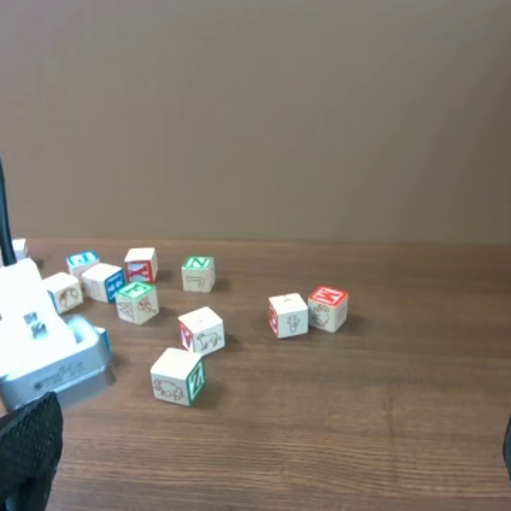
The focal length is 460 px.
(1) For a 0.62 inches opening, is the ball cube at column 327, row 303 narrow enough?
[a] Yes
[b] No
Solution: [b]
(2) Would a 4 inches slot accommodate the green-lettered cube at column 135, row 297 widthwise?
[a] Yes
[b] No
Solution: [a]
